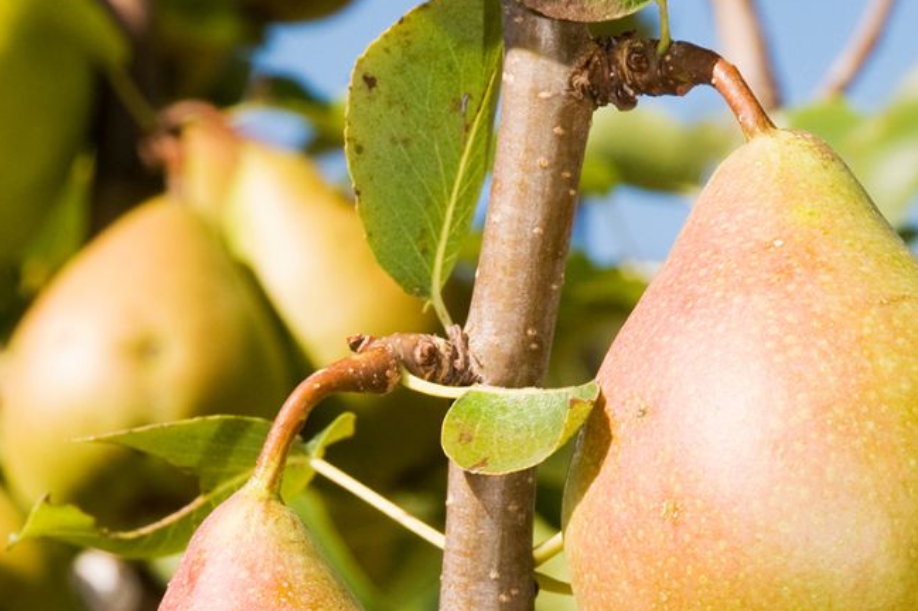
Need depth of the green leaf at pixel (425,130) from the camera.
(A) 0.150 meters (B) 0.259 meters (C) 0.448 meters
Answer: (C)
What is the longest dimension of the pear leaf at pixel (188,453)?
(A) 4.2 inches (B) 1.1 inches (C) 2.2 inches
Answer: (C)
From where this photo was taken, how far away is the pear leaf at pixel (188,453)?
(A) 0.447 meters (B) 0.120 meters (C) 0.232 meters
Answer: (A)
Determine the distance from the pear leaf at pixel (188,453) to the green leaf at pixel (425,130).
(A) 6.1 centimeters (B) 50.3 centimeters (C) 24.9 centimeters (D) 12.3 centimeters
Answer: (A)
